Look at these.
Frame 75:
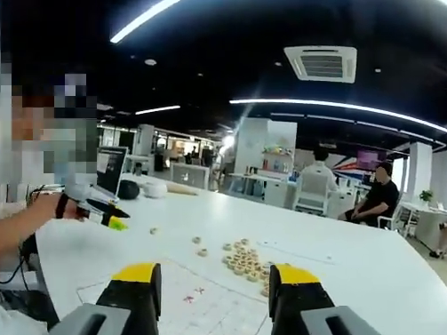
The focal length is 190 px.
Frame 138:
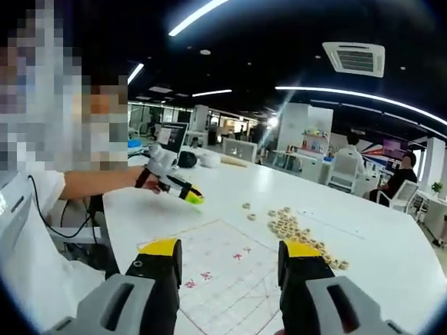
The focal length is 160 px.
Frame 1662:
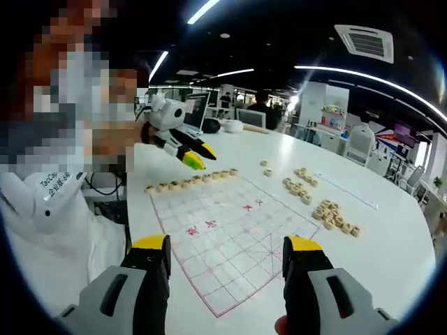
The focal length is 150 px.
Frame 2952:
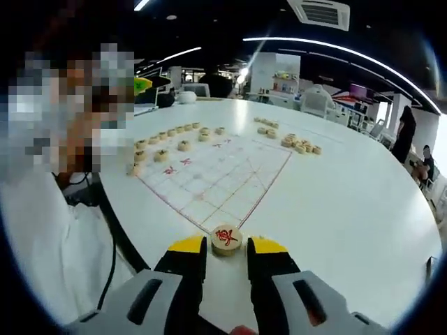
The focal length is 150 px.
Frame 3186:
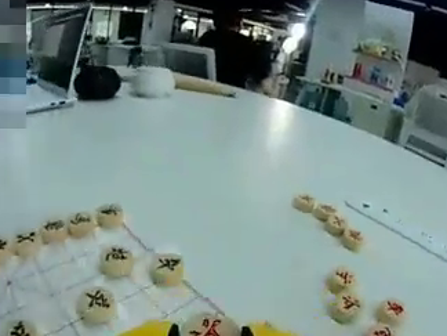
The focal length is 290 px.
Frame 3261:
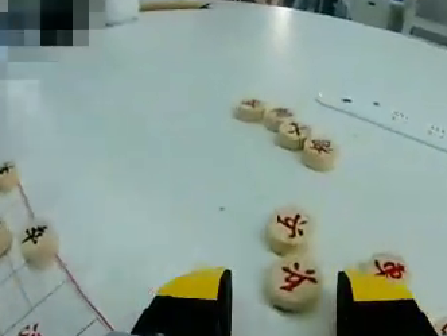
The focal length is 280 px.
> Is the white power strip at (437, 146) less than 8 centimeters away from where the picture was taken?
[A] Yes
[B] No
B
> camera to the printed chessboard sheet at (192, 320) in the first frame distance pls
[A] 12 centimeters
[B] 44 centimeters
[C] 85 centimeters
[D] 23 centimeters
D
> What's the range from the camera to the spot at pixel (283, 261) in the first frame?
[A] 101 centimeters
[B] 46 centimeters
B
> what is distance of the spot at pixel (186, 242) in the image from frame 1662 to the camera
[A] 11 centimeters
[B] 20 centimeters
B
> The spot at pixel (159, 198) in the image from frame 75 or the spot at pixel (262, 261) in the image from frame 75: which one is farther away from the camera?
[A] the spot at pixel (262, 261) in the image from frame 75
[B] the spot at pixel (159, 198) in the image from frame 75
B
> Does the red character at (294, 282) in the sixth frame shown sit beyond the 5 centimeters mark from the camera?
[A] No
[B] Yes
B
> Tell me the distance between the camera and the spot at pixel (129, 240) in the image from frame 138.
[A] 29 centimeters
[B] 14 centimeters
A
